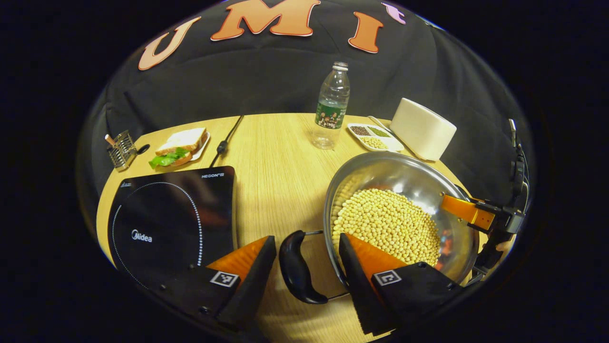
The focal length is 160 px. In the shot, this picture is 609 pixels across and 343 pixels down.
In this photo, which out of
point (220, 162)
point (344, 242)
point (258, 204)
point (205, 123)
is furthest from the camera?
point (205, 123)

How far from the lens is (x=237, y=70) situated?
34.7cm

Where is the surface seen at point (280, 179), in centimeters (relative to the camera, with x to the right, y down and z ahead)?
(-3.5, 1.0, 23.4)

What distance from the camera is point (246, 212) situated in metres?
0.184

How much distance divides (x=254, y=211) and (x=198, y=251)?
0.097 meters

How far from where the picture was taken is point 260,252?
0.107 m

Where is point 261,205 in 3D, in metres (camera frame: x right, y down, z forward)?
(-0.057, 0.047, 0.195)

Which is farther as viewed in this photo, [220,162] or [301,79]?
[301,79]

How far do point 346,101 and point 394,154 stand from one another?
135 mm

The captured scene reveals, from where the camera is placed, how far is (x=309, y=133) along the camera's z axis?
1.166 feet

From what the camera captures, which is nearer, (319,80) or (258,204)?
(258,204)

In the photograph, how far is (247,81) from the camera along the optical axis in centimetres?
39.1

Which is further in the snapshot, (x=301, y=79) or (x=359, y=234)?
(x=301, y=79)

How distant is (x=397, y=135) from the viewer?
1.416 feet

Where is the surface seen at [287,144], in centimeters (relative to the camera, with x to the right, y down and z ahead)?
(-3.3, -7.1, 31.1)

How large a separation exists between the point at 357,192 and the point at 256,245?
0.156 metres

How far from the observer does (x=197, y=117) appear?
1.405ft

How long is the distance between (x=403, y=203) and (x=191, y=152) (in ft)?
1.333

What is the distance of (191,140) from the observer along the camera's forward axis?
25.1cm

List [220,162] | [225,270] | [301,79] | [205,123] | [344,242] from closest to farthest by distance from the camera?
[225,270], [344,242], [220,162], [205,123], [301,79]

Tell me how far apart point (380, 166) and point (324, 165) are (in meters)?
0.100

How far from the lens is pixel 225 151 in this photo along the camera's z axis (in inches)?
10.88

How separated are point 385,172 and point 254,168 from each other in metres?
0.213
